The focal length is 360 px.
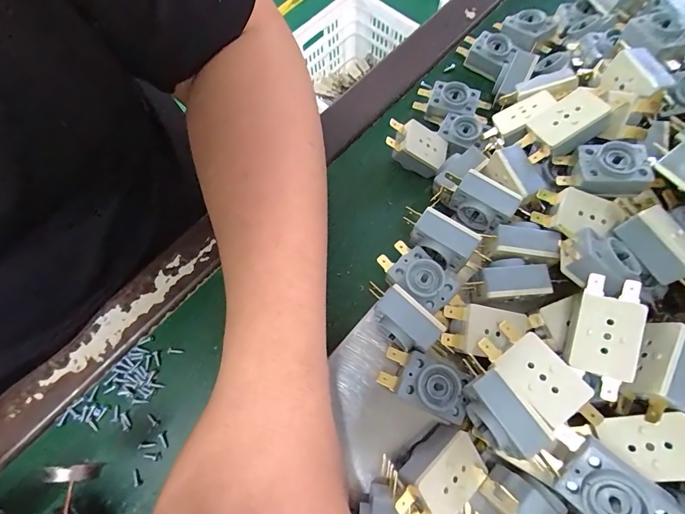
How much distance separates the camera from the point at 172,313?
0.814 feet

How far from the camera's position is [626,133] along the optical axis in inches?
8.80

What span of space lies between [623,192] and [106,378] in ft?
1.099

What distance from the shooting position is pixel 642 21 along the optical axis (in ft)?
0.850

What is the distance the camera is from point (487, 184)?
0.738ft

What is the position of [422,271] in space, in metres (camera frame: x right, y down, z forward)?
(0.047, 0.008, 0.212)

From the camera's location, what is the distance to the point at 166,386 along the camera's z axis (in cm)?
23.3

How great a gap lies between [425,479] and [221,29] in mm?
261

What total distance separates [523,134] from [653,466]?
0.627 feet

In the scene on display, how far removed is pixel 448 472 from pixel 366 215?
17.0 cm

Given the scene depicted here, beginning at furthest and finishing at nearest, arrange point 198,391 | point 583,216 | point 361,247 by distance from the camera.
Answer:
point 361,247, point 198,391, point 583,216

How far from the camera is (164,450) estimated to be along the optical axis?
220 mm

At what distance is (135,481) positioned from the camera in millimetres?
214

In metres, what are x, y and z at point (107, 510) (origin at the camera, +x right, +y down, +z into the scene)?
(-0.136, 0.147, 0.211)

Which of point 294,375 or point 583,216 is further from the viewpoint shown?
point 583,216

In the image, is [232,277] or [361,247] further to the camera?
[361,247]

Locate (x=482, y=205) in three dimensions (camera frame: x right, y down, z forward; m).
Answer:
(0.085, -0.031, 0.222)

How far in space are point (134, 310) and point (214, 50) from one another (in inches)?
6.88

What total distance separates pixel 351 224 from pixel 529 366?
0.488ft

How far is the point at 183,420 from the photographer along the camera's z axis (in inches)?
8.92

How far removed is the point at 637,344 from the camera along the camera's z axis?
169 millimetres

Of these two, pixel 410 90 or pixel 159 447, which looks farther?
pixel 410 90

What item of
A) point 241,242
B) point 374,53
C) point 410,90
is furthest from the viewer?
point 374,53
